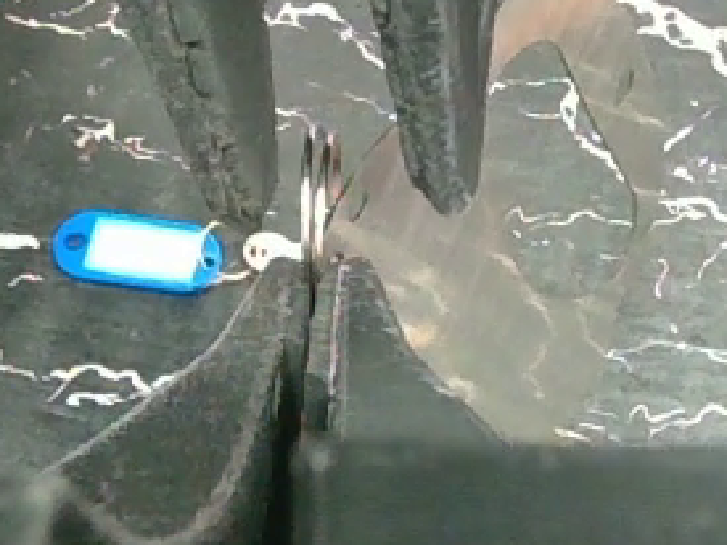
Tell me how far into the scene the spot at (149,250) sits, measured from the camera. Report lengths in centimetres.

33.6cm

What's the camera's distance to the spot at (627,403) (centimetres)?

33.8cm

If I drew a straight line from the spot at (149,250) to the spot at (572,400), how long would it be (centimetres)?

13.0cm

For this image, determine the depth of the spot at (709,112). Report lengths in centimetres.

38.7cm

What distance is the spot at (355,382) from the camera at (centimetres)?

10.0cm

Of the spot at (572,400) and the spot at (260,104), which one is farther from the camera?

the spot at (572,400)

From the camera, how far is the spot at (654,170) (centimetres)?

37.3cm

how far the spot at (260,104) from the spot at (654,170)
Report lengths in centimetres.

26.0cm

